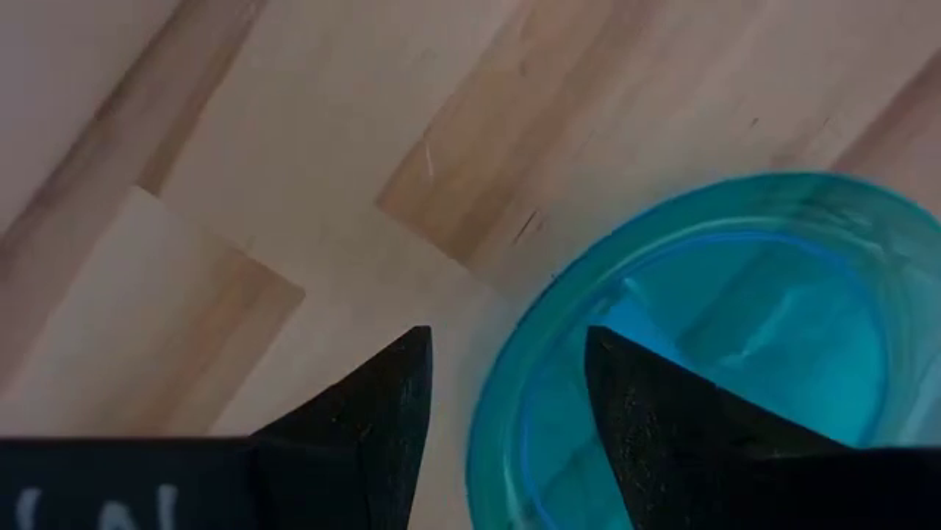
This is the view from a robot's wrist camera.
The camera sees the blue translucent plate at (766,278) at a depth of 0.135 m.
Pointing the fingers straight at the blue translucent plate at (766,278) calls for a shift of 0.073 m right and 0.007 m up.
